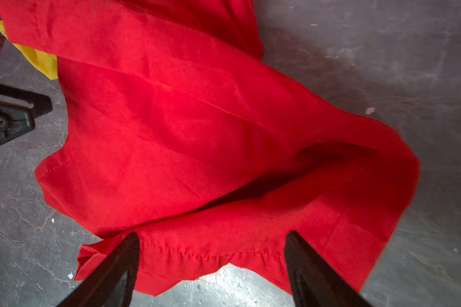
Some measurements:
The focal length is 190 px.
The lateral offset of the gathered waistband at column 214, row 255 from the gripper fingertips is 0.6 cm to the right.
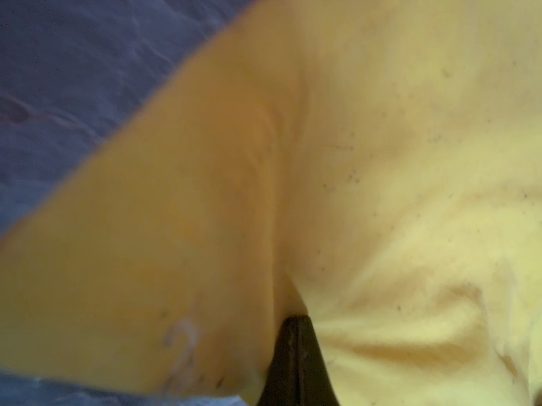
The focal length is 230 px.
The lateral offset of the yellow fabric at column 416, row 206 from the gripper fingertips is 4.8 cm to the right.
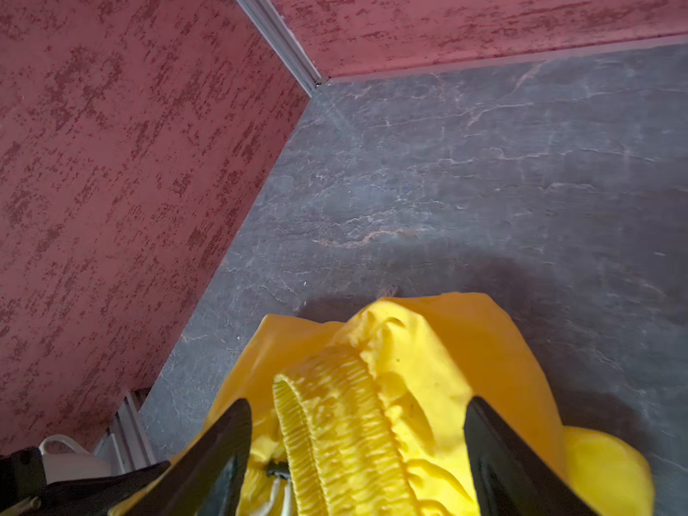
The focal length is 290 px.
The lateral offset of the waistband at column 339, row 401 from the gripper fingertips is 0.7 cm to the left.
